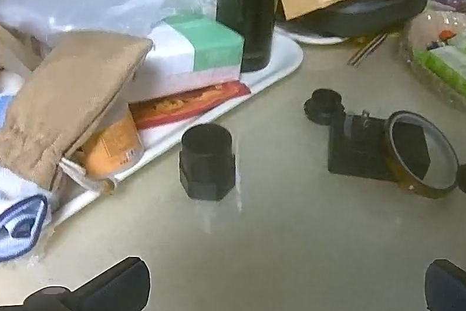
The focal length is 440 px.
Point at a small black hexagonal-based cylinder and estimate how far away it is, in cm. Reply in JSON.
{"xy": [207, 164], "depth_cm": 31.7}
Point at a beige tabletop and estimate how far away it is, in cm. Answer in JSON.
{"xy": [291, 241], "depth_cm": 32.2}
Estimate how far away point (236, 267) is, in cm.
29.9
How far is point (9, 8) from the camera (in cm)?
35.9
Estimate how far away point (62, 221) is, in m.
0.282
